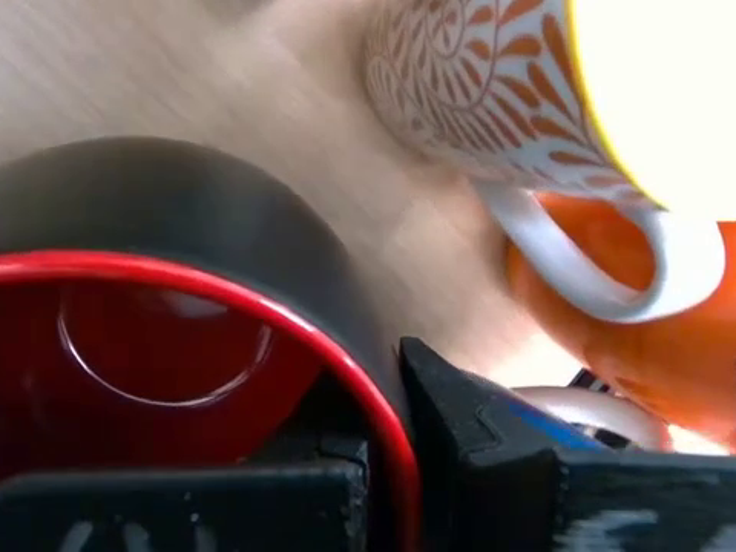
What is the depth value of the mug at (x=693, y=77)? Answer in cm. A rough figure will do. 9 cm
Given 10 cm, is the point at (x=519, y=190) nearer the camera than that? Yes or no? No
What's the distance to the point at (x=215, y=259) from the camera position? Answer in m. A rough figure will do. 0.06 m
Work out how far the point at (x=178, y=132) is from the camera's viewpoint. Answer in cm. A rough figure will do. 15 cm
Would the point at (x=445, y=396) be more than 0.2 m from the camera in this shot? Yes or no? No
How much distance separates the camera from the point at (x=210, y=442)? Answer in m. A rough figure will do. 0.14 m
